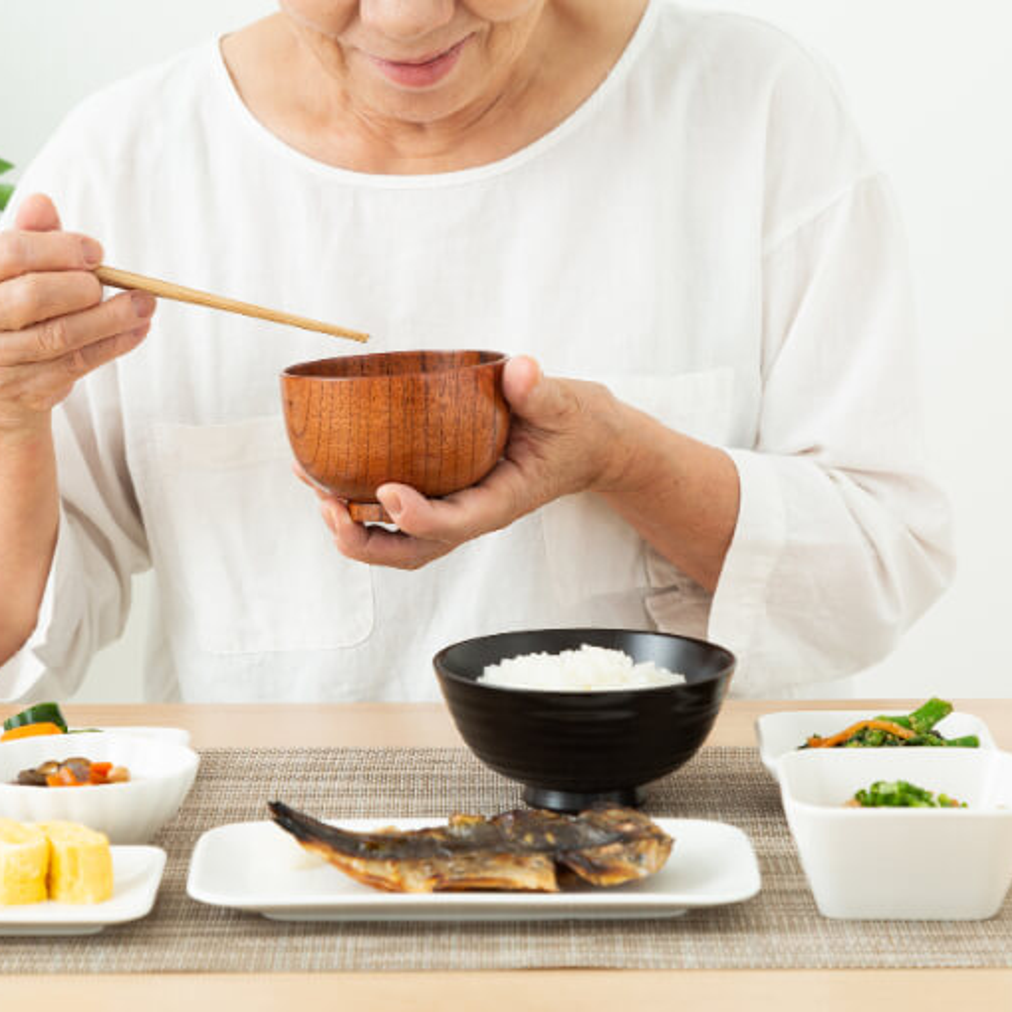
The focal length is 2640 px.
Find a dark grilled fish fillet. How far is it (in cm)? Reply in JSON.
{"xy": [491, 850], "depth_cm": 100.3}
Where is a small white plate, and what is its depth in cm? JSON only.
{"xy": [336, 895], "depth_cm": 99.4}
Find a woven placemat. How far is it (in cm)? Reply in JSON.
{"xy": [445, 947], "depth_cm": 97.7}
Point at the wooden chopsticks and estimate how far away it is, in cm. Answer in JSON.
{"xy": [120, 276], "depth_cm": 122.7}
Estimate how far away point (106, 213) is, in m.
1.513
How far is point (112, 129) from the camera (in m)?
1.521
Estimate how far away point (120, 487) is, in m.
1.530
